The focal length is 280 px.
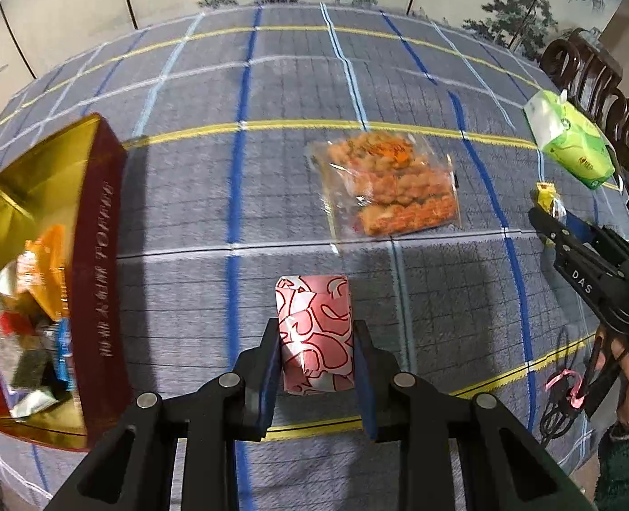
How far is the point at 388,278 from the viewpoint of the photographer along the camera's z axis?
6.77 inches

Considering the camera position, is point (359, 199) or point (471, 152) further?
point (471, 152)

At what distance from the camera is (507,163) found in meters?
0.222

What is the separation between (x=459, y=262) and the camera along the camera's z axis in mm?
179

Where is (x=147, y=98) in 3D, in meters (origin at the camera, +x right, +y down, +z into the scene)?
(-0.178, -0.166, 0.221)

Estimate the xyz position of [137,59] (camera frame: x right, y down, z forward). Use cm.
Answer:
(-25.0, -27.5, 25.6)

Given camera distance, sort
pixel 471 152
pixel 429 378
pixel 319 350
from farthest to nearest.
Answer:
pixel 471 152, pixel 429 378, pixel 319 350

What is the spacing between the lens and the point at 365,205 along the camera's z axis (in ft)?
0.550

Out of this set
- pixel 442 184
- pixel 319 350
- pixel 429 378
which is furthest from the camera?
pixel 442 184

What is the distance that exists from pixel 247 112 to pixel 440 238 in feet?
0.618

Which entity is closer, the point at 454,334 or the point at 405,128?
the point at 454,334

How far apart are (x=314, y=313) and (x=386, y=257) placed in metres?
0.085

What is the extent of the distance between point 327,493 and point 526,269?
0.729ft

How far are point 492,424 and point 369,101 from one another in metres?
0.261

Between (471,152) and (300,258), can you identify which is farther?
(471,152)

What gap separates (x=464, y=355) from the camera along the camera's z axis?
0.512 feet

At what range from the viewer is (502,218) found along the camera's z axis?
0.644ft

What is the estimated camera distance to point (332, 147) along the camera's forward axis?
187mm

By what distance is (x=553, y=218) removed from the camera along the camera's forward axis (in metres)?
0.174

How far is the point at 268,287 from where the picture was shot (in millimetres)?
163

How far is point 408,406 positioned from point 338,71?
29.6 centimetres

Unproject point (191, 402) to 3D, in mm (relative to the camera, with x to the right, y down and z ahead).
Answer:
(-37, 44, 70)

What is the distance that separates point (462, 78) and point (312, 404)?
1.322ft
